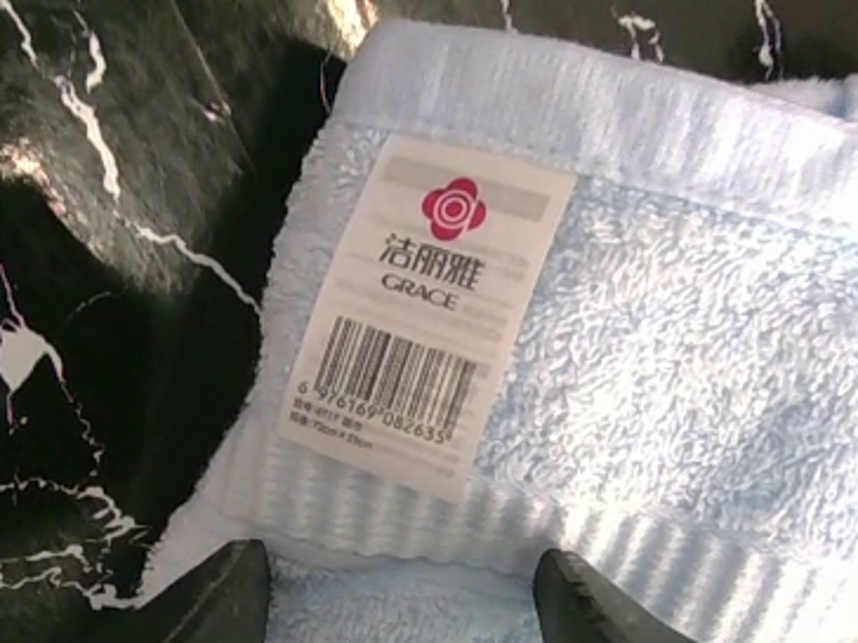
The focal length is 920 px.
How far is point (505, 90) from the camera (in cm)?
13.9
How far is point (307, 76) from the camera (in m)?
0.155
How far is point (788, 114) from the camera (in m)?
0.133
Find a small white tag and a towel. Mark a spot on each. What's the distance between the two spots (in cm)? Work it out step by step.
Small white tag: pixel (444, 248), depth ≈ 13.8 cm
Towel: pixel (748, 413), depth ≈ 13.6 cm
Gap across the image ≈ 5.1 cm
Depth gap = 13.8 − 13.6 = 0.2 cm
Distance = √(gap across the image² + depth gap²) = √(5.1² + 0.2²) = 5.1 cm
